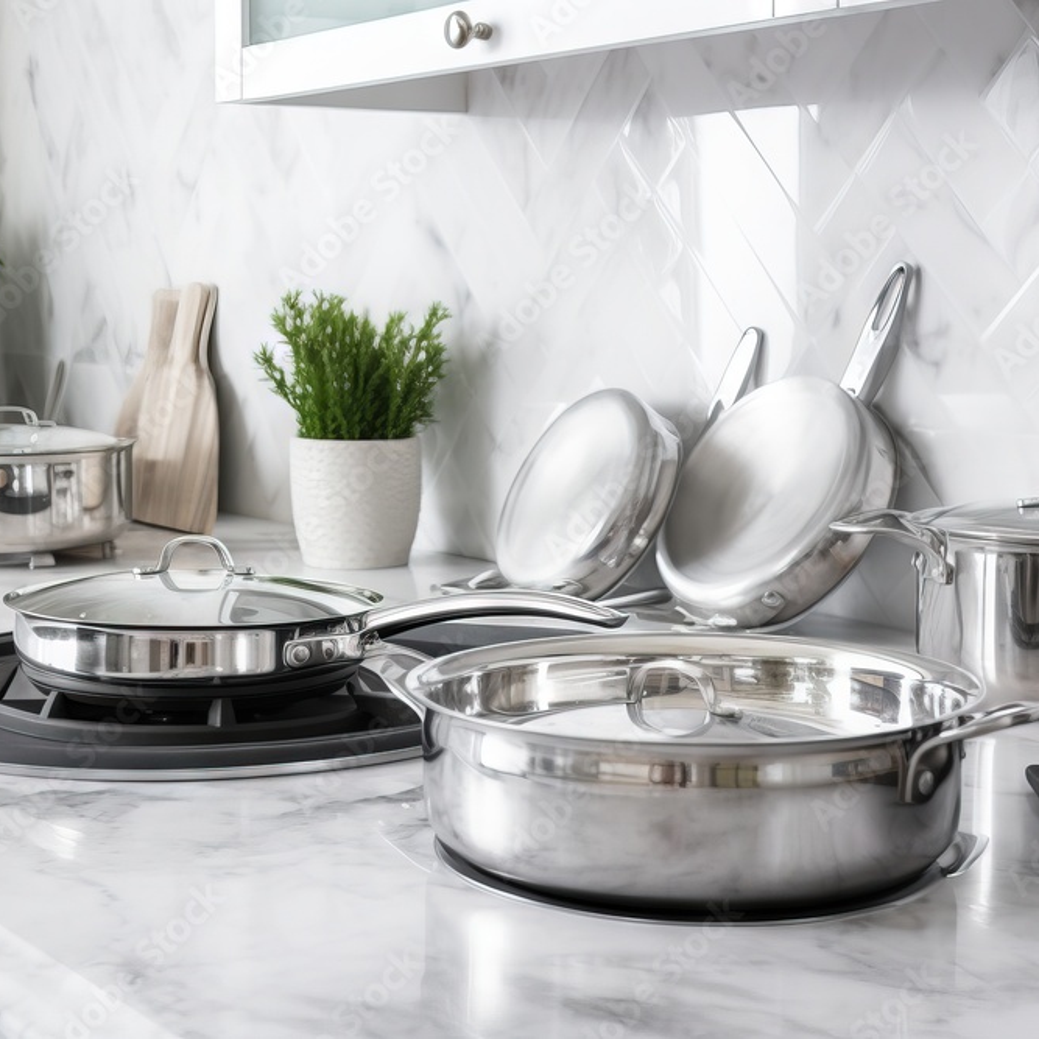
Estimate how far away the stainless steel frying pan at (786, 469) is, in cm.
123.4
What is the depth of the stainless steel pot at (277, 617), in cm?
93.3
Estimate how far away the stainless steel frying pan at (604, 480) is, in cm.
134.7
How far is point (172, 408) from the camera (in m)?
1.991
